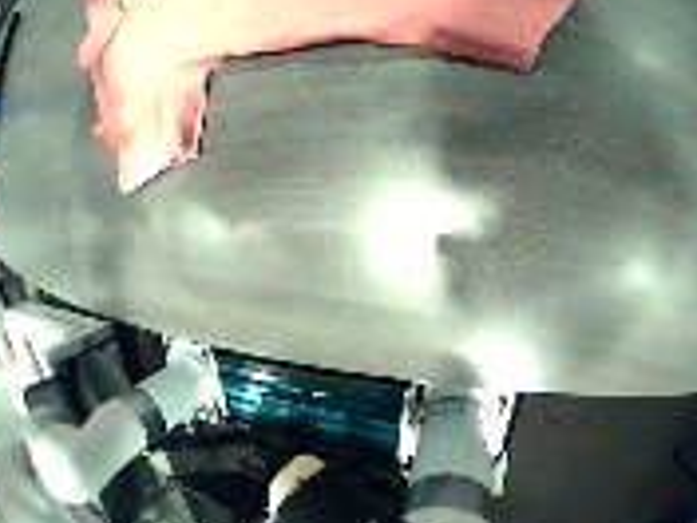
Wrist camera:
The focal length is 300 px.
Question: How far is the round table @ 485,231 from where the picture was taken? Round it.
Answer: Approximately 23cm.

Question: Tell me which of pixel 338,322 and pixel 215,342 sits nearer to the lens.
Answer: Pixel 338,322 is nearer the lens.

Question: What's nearer the camera in this picture, pixel 73,441 or pixel 239,390?
Answer: Pretty sure it's pixel 73,441.

Question: camera to pixel 449,140 distance pls
Round it.
Answer: It's 23cm away.

Question: So how far away from us is pixel 93,453 in this picture? Round it.
Answer: Roughly 24cm.

Question: Measure the straight-line distance from the round table @ 485,231 to pixel 239,390. Round it.
Answer: ~44cm

Question: What distance is pixel 394,208 from the camera at? Round it.
Answer: It's about 25cm away.

Question: How far is it from pixel 338,322 over to pixel 93,453? Round it.
Answer: roughly 37cm

